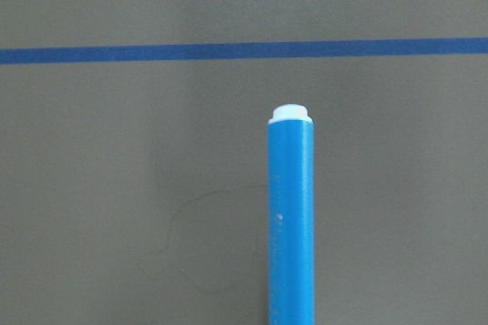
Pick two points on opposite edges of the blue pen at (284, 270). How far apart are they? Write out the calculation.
Physical size ≈ 1.4 cm
Edges: (269, 270), (313, 270)
Apparent size = 313 - 269 = 44 px
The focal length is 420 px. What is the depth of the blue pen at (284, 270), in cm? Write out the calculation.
Depth = focal length · physical size / apparent size = 420 · 1.4 / 44 = 13.4 cm
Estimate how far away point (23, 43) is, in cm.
28.4
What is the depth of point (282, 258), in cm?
13.3
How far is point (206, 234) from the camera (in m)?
0.288
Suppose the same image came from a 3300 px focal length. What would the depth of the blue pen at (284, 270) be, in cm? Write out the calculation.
Depth = focal length · physical size / apparent size = 3300 · 1.4 / 44 = 105.0 cm
